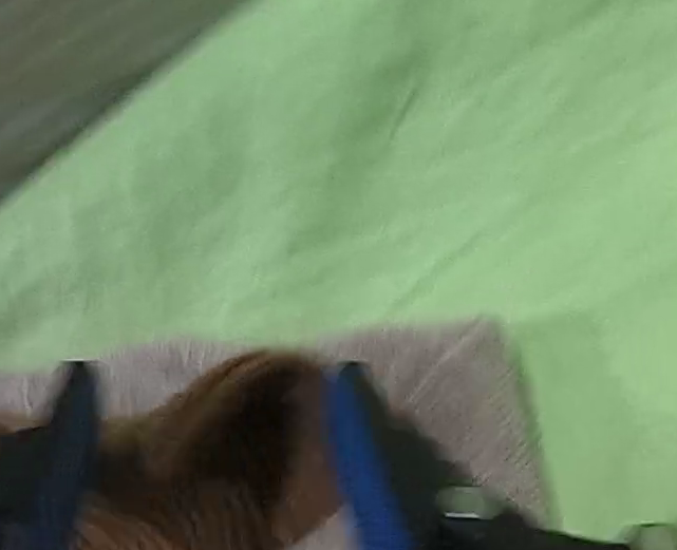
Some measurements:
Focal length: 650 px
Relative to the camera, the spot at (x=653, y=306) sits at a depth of 125 mm.
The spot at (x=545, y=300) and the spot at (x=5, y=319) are 175 mm apart.
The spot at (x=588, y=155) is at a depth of 139 mm.
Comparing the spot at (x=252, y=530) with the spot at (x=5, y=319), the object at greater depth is the spot at (x=5, y=319).
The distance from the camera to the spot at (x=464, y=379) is 139 mm.
